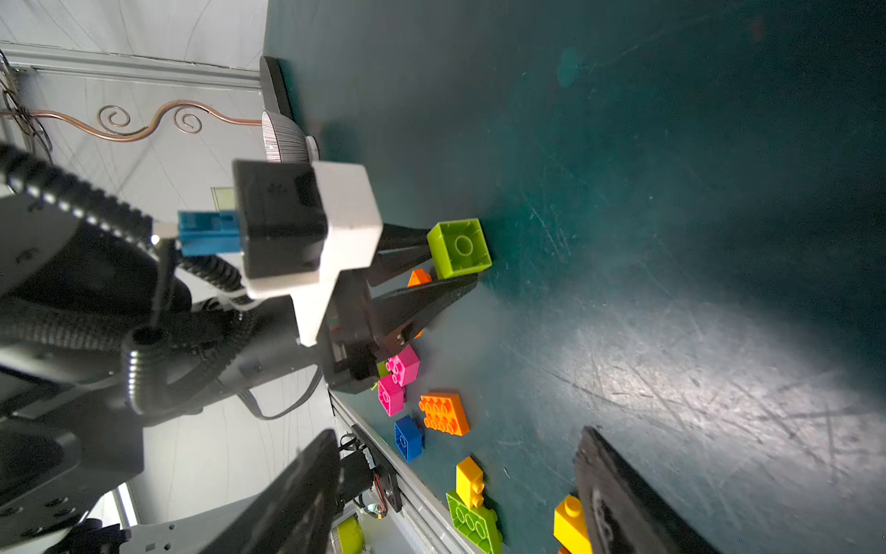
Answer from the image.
Assuming they are the same real size, which would fill more of this camera's frame, the orange brick @ (441, 405) or the lime green brick @ (457, 241)?
The lime green brick
A time-of-flight sensor at the camera times light round trips. Which gives the longer round trip: the magenta square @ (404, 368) or the lime green brick @ (457, 241)?
The magenta square
With y pointing up, when moving the mouse from the magenta square to the lime green brick @ (457, 241), is the vertical offset positive or negative?
Positive
